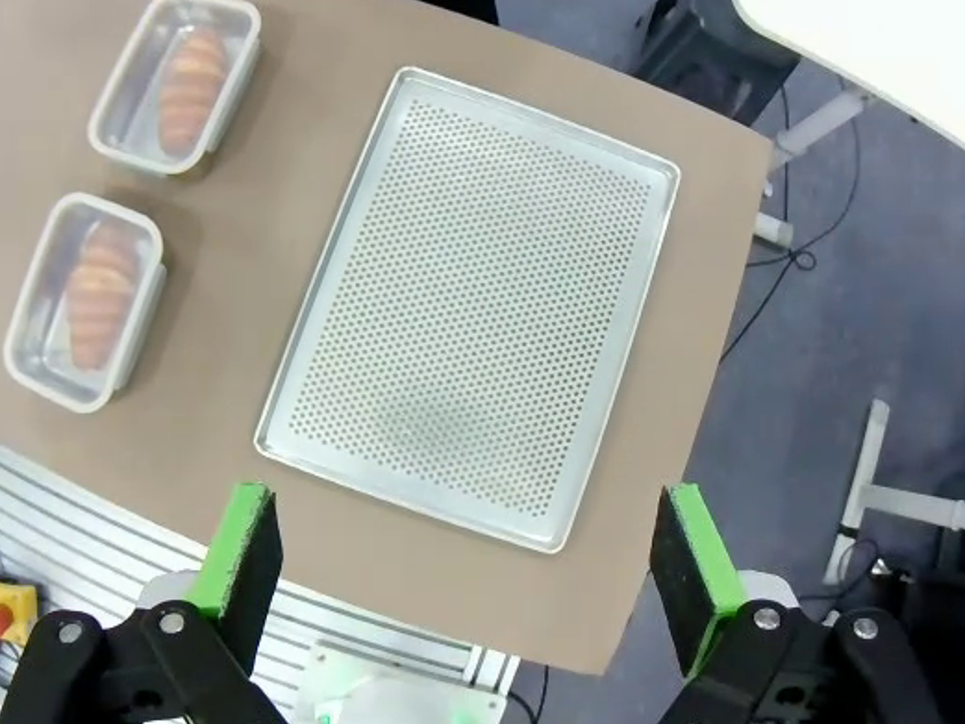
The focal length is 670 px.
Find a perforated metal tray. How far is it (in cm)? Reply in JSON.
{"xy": [478, 321], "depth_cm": 63.4}
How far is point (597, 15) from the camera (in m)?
1.663
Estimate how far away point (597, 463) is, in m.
0.625
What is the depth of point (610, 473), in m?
0.627
